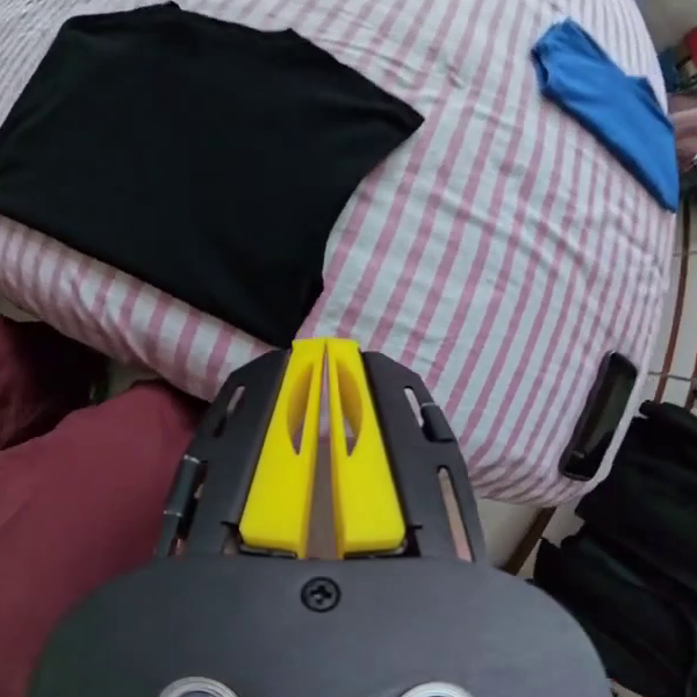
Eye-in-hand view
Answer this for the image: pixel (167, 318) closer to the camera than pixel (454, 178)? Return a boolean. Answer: true
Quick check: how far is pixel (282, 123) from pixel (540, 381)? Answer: 46.3 centimeters
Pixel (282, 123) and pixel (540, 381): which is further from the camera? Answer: pixel (540, 381)
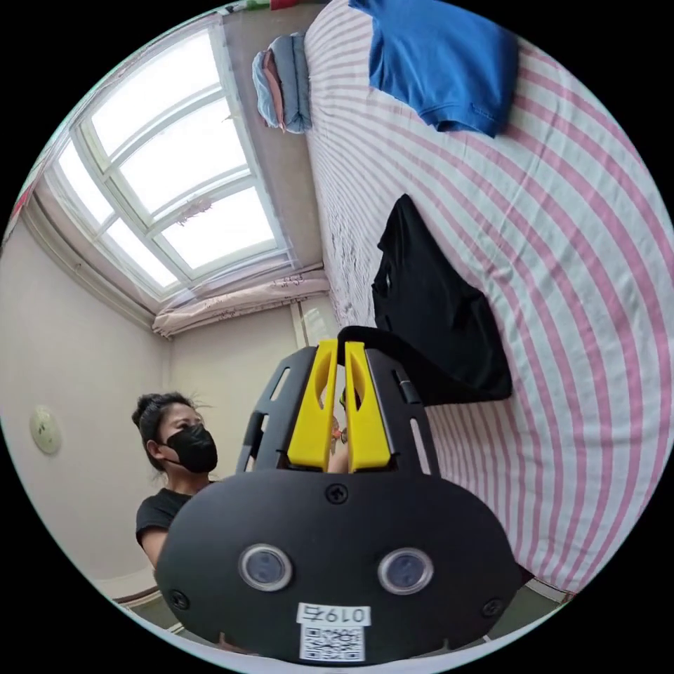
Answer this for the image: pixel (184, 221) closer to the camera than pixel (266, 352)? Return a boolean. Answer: true
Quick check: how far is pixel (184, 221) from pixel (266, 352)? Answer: 186.4 centimeters
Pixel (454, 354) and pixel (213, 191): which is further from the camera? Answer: pixel (213, 191)
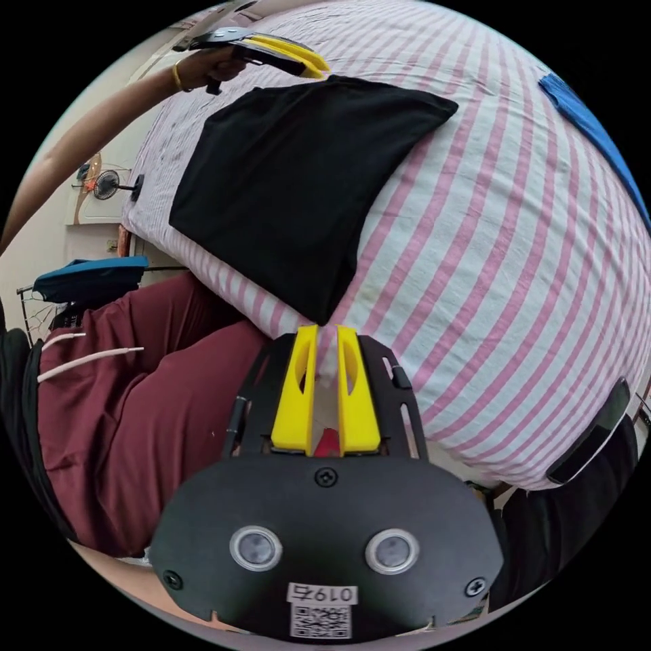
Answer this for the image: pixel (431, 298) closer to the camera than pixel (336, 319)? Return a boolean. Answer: true
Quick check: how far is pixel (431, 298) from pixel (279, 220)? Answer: 20.4 centimeters
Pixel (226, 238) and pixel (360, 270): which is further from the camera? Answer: pixel (226, 238)
